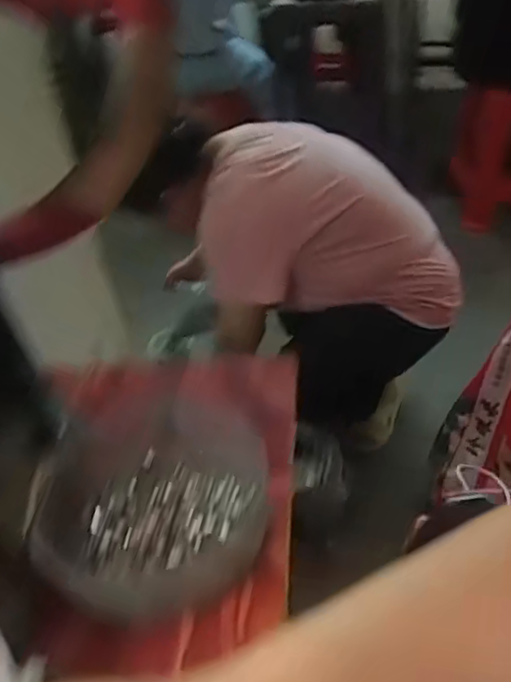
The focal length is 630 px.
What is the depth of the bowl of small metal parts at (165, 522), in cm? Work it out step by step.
Edge pixels: (30, 513), (272, 513)
Real size ≈ 15.7 cm
Size in pixels = 272 − 30 = 242 px
Distance = focal length × real size / size in pixels = 630 × 15.7 / 242 = 40.9 cm
